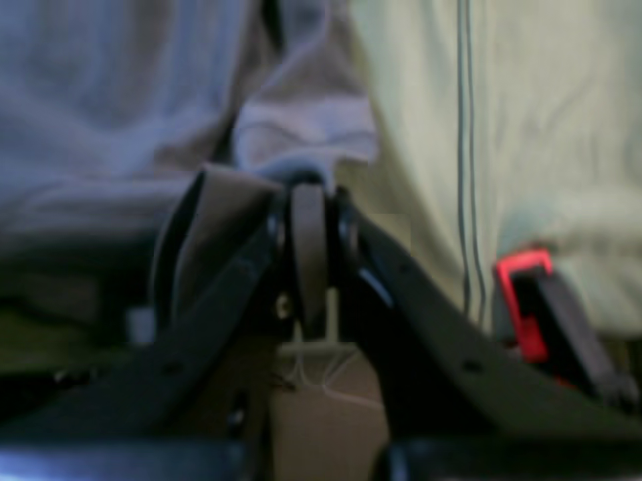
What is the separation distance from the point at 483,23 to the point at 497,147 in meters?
0.079

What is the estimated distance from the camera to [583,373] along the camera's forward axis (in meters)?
0.165

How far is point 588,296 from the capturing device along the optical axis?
0.206m

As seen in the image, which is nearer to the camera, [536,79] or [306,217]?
[306,217]

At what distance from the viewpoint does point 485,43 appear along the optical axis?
22.2 centimetres

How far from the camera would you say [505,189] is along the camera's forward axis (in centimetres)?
21.4

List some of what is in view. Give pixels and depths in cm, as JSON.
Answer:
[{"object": "red clamp", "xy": [523, 301], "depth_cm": 19.8}]

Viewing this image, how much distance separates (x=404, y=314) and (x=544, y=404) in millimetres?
26

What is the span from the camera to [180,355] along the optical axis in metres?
0.061

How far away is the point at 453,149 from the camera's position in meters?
0.217

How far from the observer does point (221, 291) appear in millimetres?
77

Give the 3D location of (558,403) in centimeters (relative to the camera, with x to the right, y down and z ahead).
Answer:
(3.3, 2.3, 5.0)

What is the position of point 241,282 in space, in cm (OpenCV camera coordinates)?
(-1.7, 0.9, 8.0)

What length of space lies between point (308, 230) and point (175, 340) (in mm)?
44

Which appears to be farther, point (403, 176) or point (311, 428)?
point (311, 428)

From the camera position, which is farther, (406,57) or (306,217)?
(406,57)

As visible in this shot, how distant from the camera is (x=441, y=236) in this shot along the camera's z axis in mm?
213

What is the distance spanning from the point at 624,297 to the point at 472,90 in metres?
0.149
